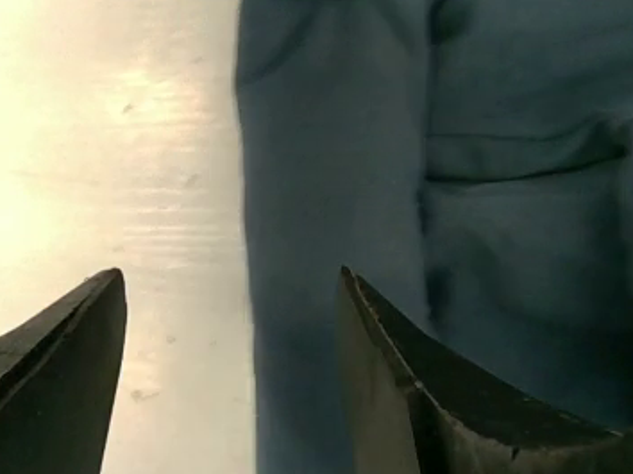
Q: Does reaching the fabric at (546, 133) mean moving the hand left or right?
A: right
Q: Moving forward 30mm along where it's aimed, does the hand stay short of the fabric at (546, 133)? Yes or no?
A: Yes
